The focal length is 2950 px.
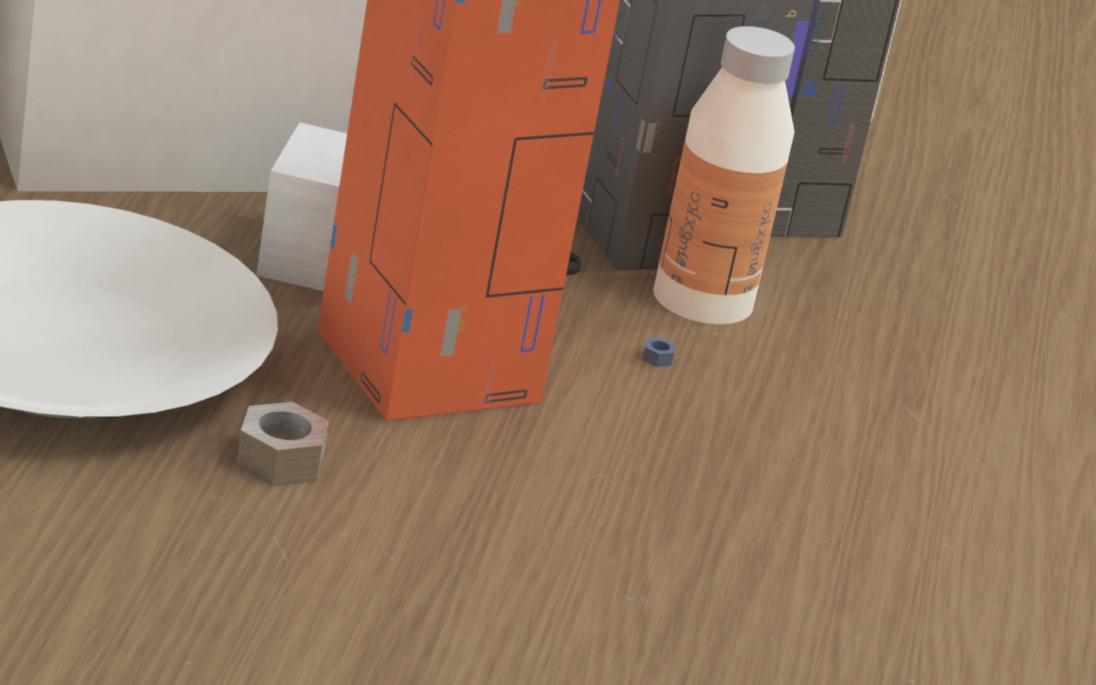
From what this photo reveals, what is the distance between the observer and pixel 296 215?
1.271m

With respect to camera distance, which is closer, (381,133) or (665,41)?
(381,133)

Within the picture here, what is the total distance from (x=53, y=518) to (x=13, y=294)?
0.523 ft

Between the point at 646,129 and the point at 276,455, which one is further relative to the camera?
the point at 646,129

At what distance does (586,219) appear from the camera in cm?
137.6

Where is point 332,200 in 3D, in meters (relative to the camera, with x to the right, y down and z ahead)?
(-0.092, -0.061, 1.265)

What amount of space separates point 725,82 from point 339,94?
184 millimetres

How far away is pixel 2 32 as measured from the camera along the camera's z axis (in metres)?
1.347

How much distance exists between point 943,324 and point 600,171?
0.172 m

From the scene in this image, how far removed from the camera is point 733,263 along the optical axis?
1.306 m

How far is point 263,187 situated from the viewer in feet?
4.449

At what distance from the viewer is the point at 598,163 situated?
1359mm

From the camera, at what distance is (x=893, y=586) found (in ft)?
3.806

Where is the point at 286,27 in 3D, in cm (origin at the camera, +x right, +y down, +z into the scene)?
(-11.7, -14.0, 131.7)

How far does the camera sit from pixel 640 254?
1.349m

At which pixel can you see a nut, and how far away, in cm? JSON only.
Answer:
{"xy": [658, 352], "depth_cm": 127.6}

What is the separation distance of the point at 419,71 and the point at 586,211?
0.245m

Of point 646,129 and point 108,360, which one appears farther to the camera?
point 646,129
